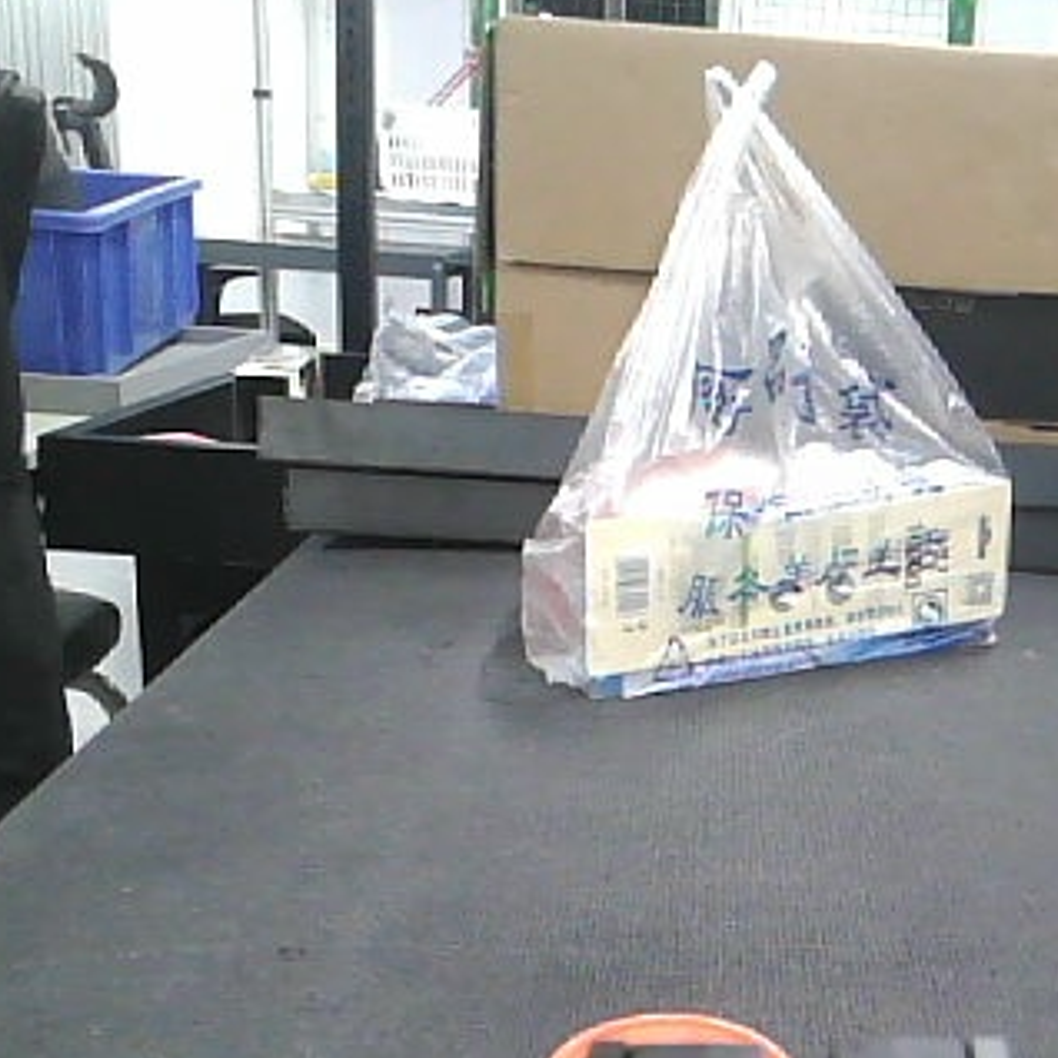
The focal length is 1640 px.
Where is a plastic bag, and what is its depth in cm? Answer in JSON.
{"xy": [766, 490], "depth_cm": 71.3}
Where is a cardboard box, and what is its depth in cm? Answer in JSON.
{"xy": [906, 154], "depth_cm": 88.4}
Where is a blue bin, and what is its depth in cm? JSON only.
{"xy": [101, 277], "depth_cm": 139.2}
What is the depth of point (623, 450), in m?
0.679
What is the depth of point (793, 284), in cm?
75.3
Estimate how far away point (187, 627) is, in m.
1.299
